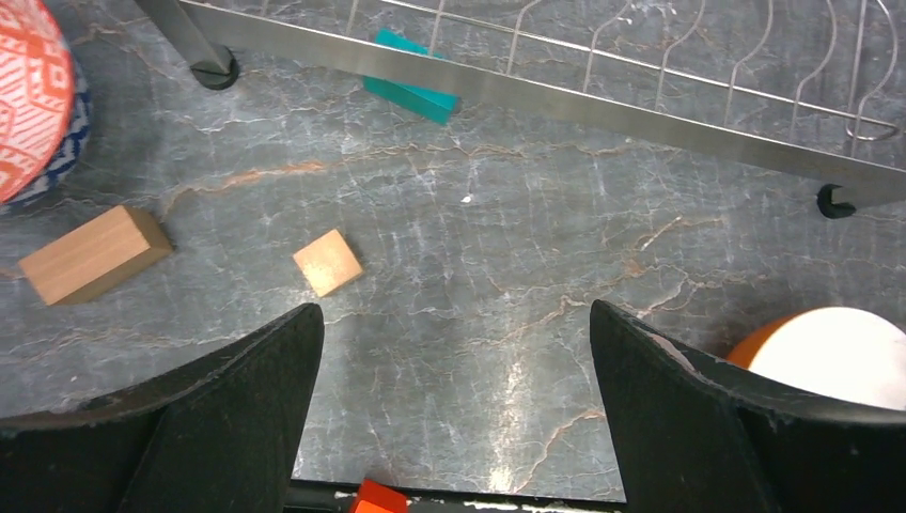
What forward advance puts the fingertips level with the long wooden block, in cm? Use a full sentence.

Along where the gripper points, the separation between its tips and the long wooden block is 5.5 cm.

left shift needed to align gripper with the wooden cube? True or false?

true

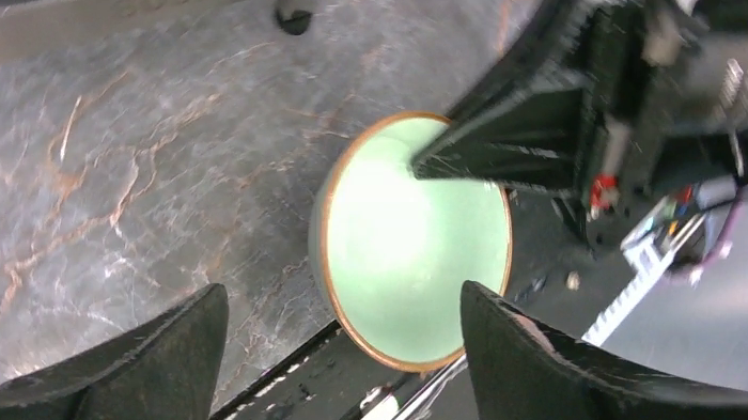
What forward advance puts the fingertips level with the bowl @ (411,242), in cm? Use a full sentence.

Along where the gripper points, the separation between its tips and the bowl @ (411,242) is 8.0 cm.

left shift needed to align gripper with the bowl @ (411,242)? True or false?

false

